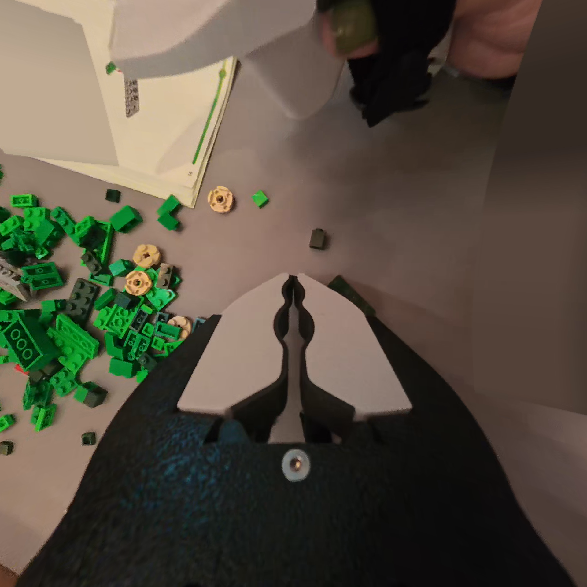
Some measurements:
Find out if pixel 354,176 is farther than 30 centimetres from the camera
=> No
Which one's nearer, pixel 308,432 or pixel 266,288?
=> pixel 266,288
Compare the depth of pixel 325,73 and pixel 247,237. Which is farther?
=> pixel 247,237
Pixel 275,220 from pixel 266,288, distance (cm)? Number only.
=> 6.3
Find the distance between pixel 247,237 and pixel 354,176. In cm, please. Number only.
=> 7.7
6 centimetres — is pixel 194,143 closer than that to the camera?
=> No
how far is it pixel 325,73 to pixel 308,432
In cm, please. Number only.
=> 17.7
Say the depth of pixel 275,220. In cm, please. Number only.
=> 15.7
